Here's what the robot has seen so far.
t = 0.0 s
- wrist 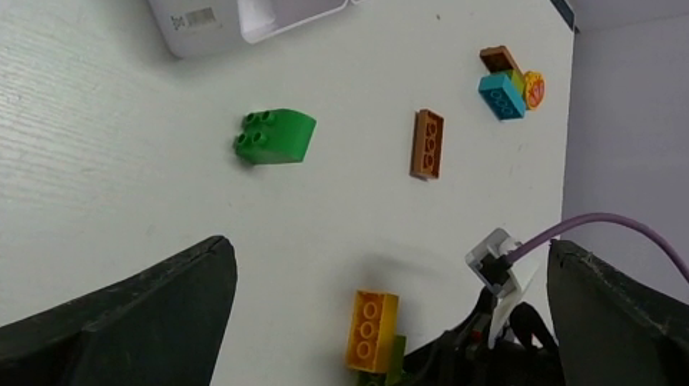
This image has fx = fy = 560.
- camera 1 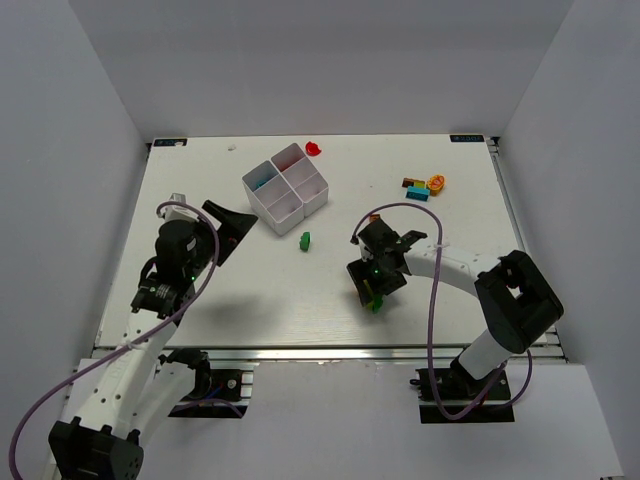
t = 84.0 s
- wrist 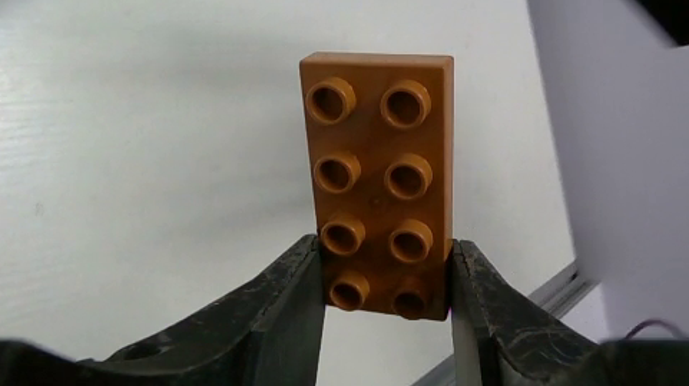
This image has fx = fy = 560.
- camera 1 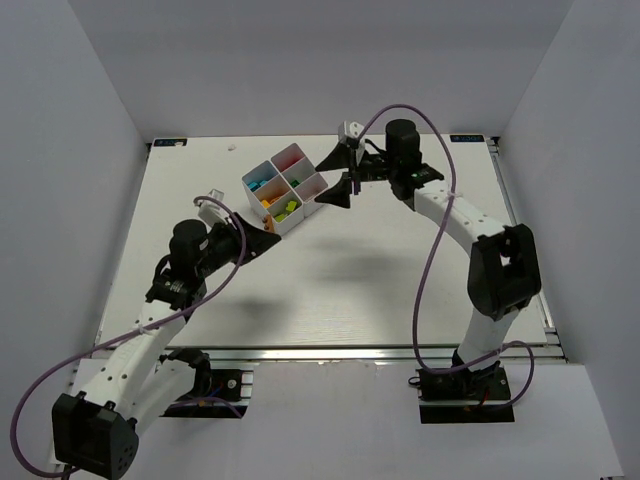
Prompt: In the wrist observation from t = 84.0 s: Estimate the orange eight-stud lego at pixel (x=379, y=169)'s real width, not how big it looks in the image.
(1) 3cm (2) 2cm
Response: (1) 3cm

